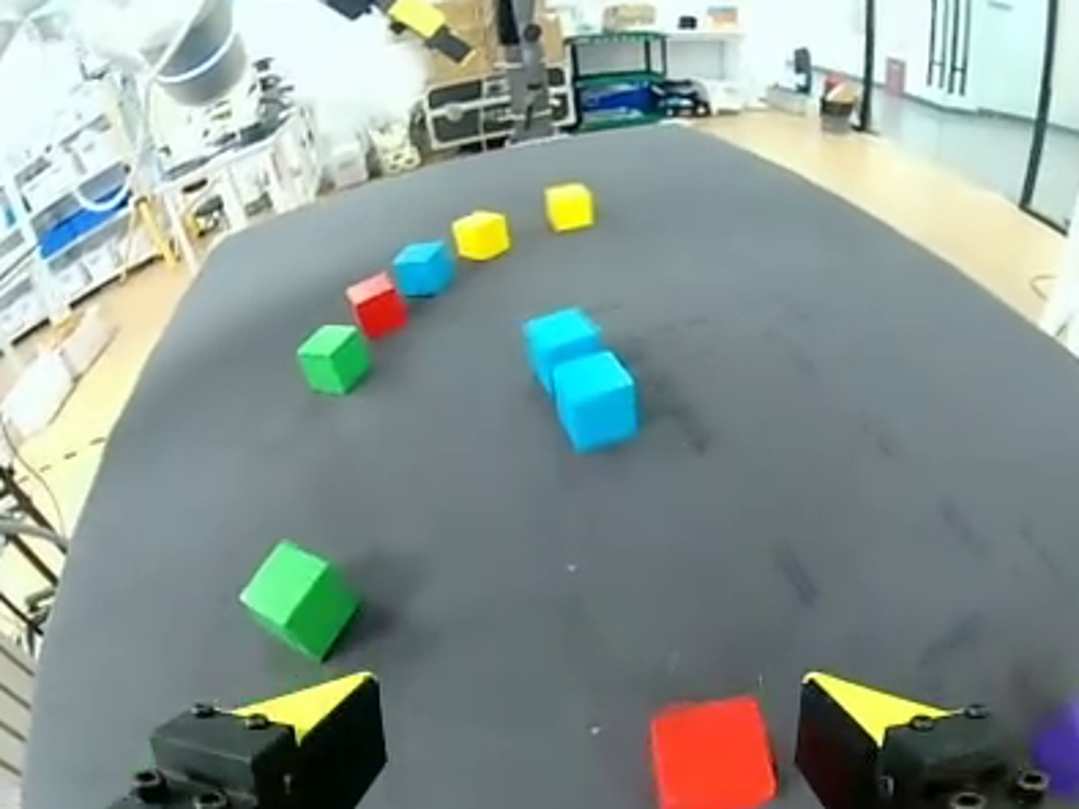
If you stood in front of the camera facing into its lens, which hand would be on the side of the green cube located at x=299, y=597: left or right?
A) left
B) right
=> B
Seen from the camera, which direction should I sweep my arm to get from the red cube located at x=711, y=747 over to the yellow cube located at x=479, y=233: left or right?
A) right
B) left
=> B
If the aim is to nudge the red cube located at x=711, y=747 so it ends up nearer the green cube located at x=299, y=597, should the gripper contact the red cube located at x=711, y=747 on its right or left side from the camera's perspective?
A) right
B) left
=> A
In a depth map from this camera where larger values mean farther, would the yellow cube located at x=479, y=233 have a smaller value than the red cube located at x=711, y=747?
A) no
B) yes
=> A
